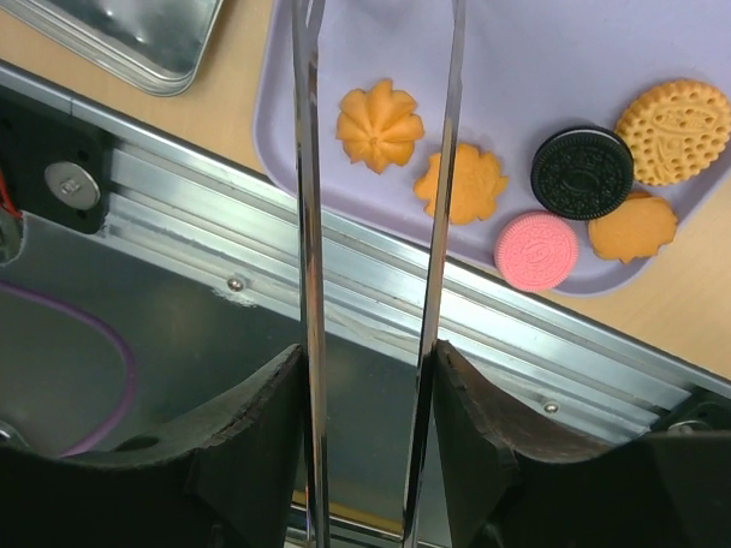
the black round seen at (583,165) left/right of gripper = right
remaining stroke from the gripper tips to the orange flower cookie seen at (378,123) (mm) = 124
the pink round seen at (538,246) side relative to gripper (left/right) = right
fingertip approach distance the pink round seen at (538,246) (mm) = 101
